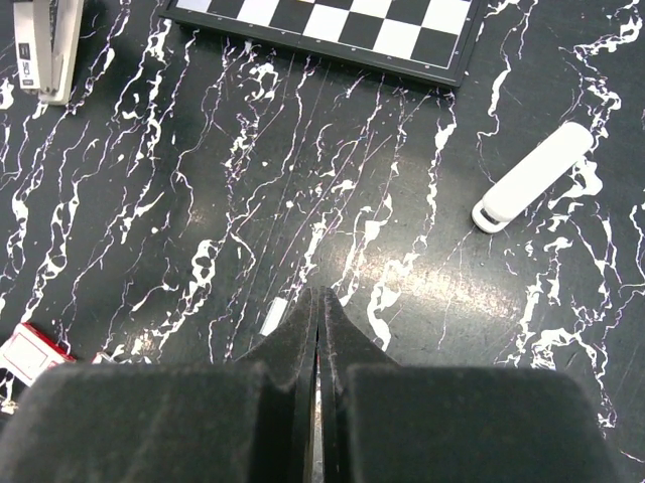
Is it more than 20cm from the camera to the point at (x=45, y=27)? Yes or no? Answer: Yes
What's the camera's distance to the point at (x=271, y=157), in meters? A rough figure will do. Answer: 0.38m
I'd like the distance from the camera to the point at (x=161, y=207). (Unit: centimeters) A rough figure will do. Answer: 39cm
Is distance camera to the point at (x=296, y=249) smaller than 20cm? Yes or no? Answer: No
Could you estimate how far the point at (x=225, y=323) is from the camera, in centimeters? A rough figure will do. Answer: 36cm
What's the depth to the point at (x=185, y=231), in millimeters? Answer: 381mm
